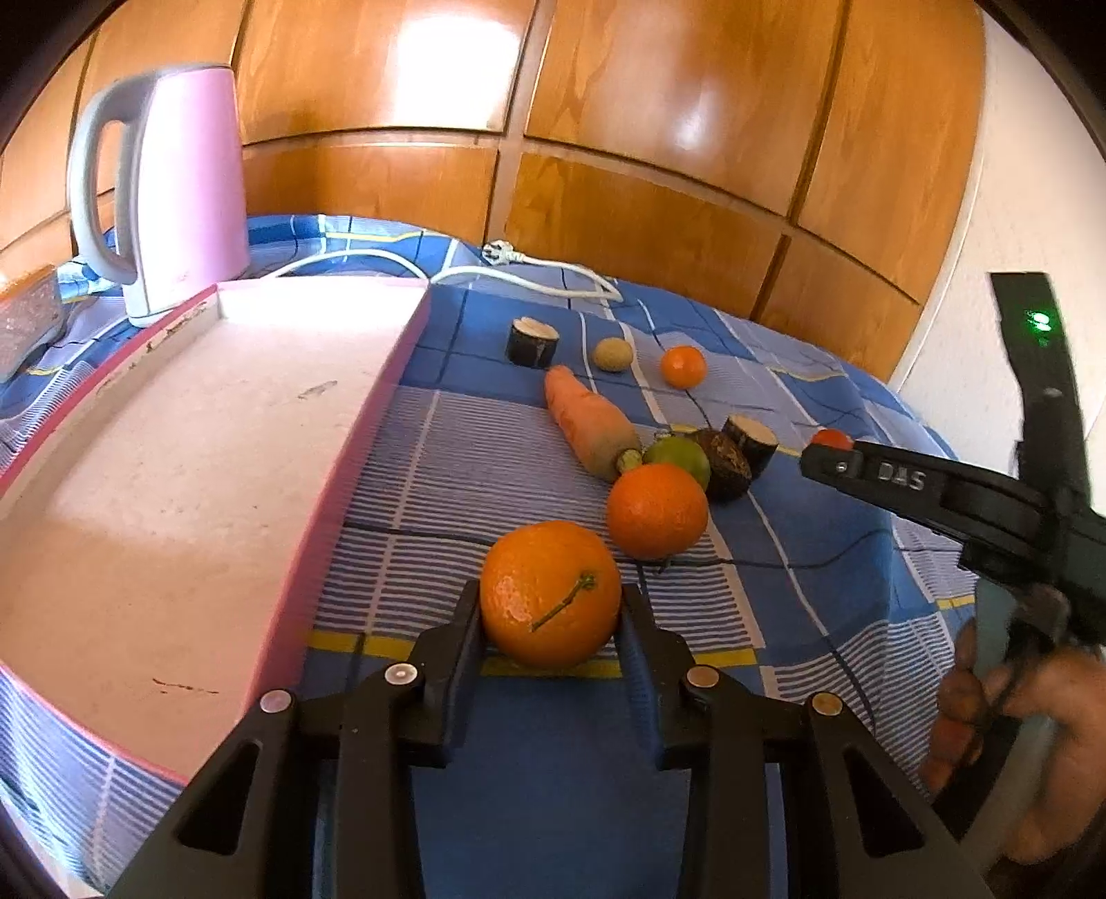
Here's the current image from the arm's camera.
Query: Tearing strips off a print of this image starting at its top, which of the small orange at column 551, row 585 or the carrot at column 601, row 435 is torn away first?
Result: the carrot
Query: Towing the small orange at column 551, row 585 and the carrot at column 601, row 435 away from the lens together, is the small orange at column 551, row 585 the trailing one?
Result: yes
